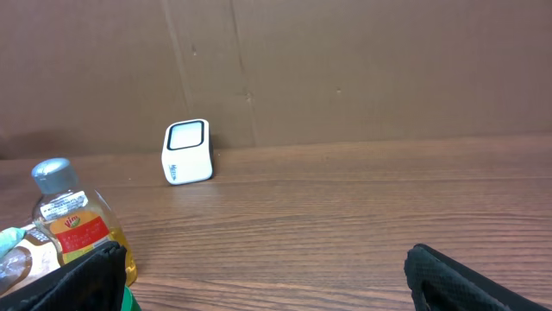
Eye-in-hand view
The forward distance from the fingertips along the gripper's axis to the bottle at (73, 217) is 6 in.
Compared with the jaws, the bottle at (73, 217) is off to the left.
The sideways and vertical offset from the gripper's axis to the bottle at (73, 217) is 8 in to the left and 4 in down.
